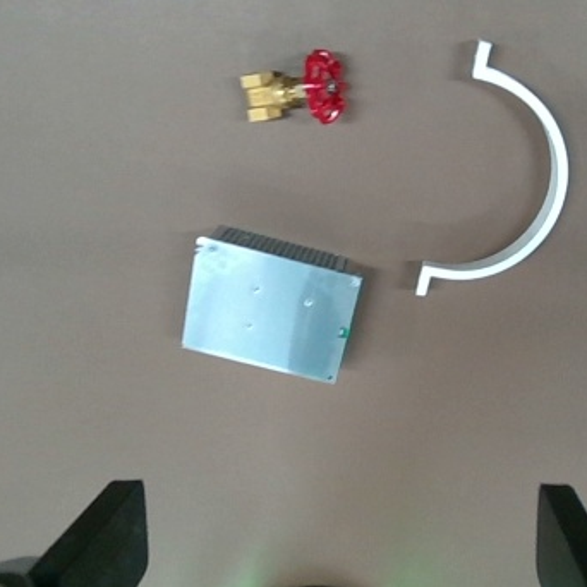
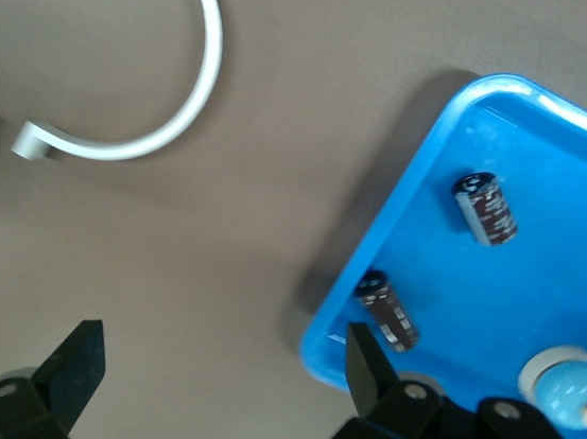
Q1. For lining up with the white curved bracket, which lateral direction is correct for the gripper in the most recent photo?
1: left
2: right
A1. 1: left

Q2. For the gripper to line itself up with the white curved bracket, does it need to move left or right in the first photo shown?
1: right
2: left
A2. 1: right

